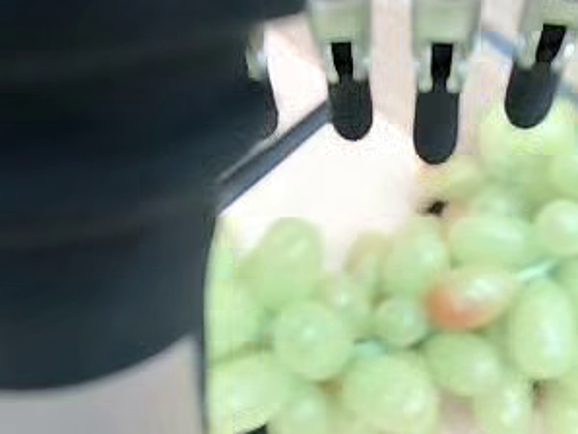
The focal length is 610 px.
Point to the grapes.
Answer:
[447,316]

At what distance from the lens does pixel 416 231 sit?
0.660ft

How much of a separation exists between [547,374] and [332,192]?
11.2 cm

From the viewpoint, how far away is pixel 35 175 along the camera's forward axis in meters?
0.048

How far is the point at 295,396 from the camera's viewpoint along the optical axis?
7.24 inches

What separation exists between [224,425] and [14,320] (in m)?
0.134

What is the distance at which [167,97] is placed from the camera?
0.052 metres

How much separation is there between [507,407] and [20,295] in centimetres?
17.5

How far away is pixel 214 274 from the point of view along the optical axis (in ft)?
0.639

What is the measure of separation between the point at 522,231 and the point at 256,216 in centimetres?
10.0

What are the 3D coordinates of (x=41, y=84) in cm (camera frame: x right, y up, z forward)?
(-1.7, 0.9, 4.7)

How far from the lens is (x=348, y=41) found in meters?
0.149

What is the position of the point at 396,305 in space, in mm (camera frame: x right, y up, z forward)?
(35, -28, 191)

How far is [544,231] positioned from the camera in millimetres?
193

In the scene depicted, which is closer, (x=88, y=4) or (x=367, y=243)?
(x=88, y=4)

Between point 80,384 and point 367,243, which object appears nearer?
point 80,384

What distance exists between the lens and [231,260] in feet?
0.669
